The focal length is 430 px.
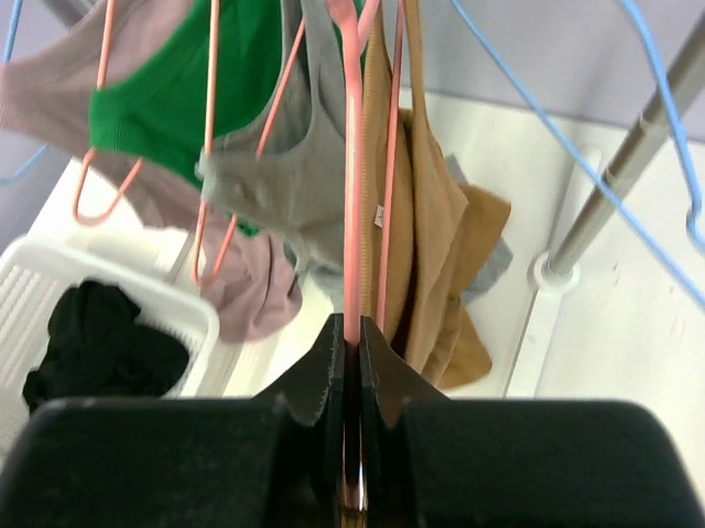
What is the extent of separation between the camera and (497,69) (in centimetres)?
58.1

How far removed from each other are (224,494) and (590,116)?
69.5 cm

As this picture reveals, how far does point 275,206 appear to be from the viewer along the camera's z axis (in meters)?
0.362

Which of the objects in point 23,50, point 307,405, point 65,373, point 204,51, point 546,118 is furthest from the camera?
point 23,50

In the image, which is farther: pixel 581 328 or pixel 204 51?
pixel 581 328

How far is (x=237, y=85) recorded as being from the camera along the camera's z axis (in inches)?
15.04

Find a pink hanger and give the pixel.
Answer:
[353, 198]

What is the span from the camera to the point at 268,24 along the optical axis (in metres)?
0.368

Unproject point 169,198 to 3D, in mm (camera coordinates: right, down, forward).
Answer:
(-226, -84, 516)

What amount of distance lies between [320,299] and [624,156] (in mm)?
399

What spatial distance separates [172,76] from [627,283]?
1.785 feet

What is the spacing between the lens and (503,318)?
543mm

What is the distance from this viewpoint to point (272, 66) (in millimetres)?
402

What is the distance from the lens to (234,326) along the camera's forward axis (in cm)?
58.9

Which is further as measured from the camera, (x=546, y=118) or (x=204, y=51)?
(x=546, y=118)

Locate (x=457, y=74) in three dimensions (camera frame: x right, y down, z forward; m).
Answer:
(0.144, -0.278, 0.613)

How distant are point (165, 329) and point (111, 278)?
10.1cm

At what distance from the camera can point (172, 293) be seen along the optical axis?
51.4 centimetres
